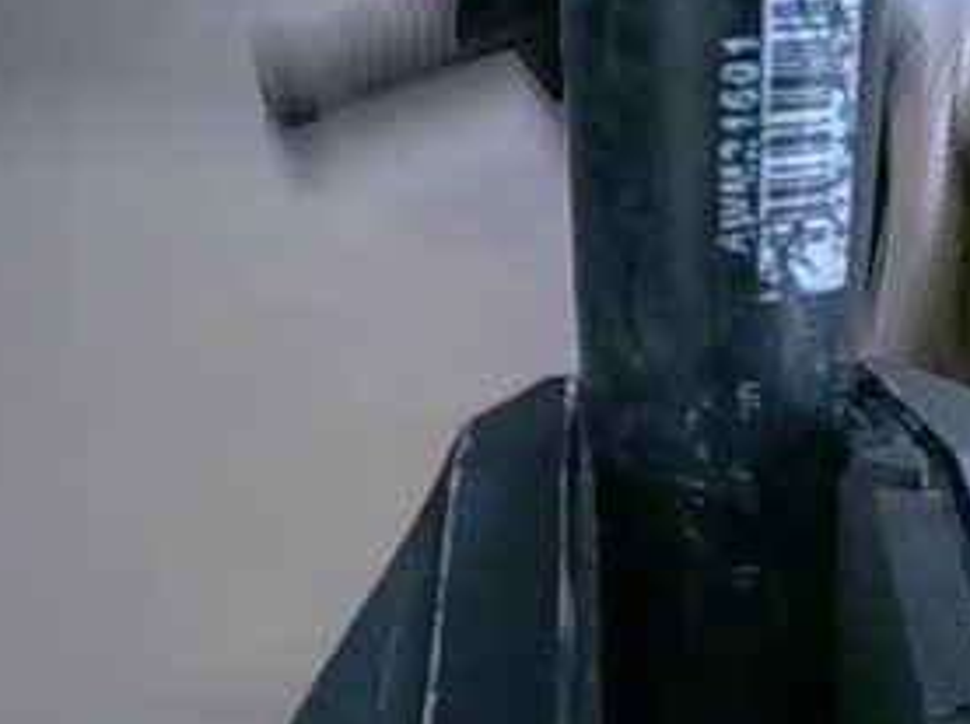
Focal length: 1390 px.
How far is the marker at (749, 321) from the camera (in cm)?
8.4
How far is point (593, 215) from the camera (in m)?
0.083
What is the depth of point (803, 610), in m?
0.084
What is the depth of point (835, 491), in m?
0.083
